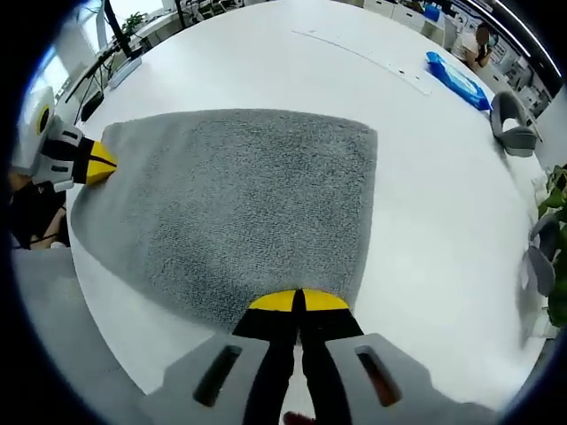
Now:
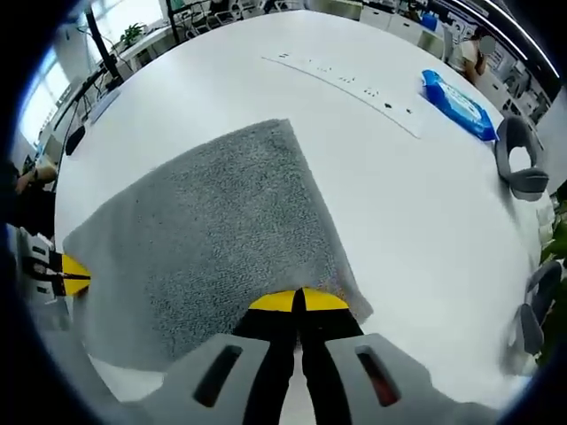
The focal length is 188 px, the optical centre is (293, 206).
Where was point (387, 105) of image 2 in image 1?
[401, 71]
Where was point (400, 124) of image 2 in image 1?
[411, 84]
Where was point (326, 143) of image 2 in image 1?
[361, 87]
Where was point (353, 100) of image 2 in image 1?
[374, 65]
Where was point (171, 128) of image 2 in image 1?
[222, 72]
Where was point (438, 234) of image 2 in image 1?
[450, 156]
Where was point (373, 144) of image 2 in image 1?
[394, 93]
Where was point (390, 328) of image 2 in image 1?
[432, 218]
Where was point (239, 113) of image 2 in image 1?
[288, 64]
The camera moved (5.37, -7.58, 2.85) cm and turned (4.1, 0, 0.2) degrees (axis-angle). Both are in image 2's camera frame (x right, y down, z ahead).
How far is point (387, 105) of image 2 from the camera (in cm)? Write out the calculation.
Match in image 1: (401, 71)
Lens distortion: too large to triangulate
Estimated depth ≈ 20.2 cm
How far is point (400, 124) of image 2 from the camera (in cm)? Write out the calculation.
Match in image 1: (411, 84)
Lens distortion: too large to triangulate
Estimated depth ≈ 18.9 cm
